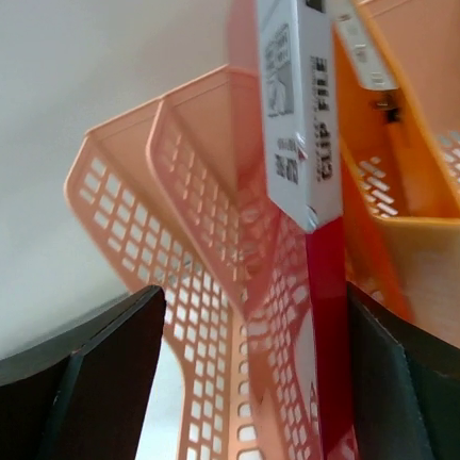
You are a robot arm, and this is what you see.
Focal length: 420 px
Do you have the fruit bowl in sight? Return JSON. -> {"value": false}
